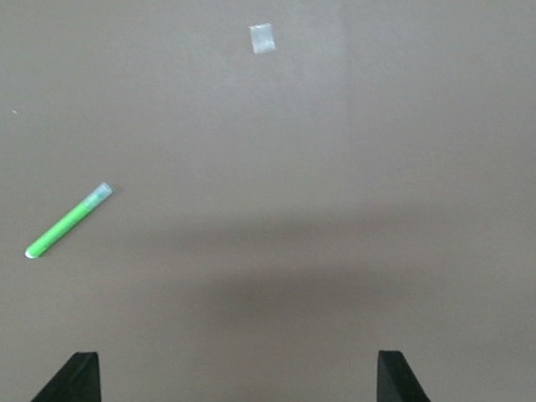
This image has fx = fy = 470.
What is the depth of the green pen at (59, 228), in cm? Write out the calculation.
Actual span ≈ 13.4 cm
Opposite edges: (27, 257), (109, 186)
Span in the image = √((109 - 27)² + (257 - 186)²) = 108 px
Depth = focal length · actual span / span in the image = 470 · 13.4 / 108 = 58.3 cm
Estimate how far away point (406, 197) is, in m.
0.550
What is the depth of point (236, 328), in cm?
57.9
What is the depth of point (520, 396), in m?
0.577
